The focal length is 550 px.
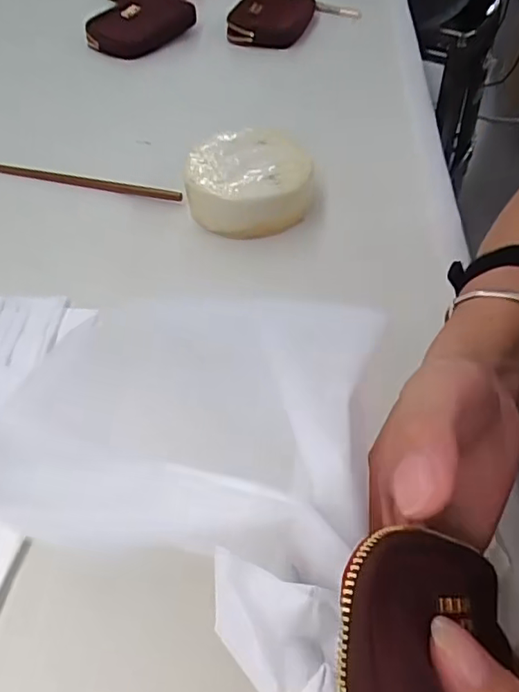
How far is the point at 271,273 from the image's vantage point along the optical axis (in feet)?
1.400

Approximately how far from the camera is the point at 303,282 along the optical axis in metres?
0.428

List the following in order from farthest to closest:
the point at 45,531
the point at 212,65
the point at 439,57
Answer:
the point at 439,57 > the point at 212,65 > the point at 45,531

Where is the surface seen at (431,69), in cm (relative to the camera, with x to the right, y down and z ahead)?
(48.5, -78.0, 155.8)

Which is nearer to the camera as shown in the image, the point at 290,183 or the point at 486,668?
the point at 486,668

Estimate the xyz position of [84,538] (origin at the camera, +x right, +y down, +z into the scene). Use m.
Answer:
(-0.048, 0.052, 0.151)

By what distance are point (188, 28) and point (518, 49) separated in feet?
3.665

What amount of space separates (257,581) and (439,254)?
1.041 ft

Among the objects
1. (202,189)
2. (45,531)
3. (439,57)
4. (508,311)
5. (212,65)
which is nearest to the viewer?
(45,531)

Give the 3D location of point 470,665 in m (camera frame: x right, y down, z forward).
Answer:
(0.058, 0.088, 0.153)

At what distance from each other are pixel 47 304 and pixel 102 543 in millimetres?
251

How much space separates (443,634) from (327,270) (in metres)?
0.302

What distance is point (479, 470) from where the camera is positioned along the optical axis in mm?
218

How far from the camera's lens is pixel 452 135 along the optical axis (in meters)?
1.590

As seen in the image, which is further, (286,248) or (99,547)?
(286,248)

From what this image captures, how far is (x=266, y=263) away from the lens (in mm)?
423

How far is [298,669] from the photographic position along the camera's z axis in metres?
0.140

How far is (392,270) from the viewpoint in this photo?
0.418 m

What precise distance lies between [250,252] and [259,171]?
0.195 feet

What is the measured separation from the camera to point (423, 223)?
403mm

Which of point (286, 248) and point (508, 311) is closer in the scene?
point (508, 311)

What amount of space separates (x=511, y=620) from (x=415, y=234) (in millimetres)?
256

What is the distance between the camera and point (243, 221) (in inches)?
15.81
